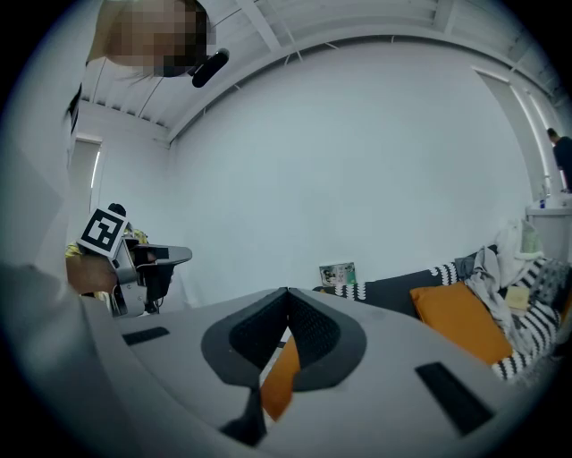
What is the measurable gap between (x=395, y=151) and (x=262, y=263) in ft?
3.995

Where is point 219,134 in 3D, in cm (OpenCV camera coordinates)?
(-73.0, -97.4, 118.4)

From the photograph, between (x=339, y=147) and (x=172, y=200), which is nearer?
(x=339, y=147)

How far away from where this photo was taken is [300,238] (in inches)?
35.40

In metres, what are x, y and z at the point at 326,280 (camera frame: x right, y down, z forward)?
(0.253, 0.356, 0.825)

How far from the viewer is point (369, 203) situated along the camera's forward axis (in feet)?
2.406

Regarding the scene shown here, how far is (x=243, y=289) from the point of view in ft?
3.626

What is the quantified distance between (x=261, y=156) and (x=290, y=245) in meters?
0.736

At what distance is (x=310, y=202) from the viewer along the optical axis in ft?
2.844

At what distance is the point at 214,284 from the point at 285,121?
1.657 meters

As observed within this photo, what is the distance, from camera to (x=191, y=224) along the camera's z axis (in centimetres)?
136.5

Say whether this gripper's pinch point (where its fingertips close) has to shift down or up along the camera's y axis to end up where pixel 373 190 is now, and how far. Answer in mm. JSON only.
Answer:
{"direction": "up", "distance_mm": 270}

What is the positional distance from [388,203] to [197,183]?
1773mm

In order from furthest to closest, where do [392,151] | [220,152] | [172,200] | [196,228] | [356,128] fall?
[172,200]
[196,228]
[220,152]
[356,128]
[392,151]

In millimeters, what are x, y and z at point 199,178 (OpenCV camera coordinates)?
(-980, -528, 1298)

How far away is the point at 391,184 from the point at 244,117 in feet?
4.481

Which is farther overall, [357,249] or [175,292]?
[175,292]

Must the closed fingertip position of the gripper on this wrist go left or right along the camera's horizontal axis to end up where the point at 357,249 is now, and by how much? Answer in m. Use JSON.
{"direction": "right", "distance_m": 0.432}

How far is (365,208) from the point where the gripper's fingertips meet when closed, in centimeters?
81.0

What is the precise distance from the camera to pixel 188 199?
1.388 metres

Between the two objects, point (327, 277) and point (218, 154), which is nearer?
point (327, 277)

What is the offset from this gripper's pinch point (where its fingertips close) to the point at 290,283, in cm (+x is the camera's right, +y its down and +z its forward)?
(2.3, 36.6, 83.2)

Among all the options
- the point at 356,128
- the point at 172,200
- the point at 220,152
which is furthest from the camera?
the point at 172,200

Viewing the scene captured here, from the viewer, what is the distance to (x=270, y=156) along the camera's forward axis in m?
0.966

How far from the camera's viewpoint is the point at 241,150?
3.506 ft

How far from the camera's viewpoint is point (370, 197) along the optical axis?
2.393 ft

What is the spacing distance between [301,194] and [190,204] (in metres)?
1.319
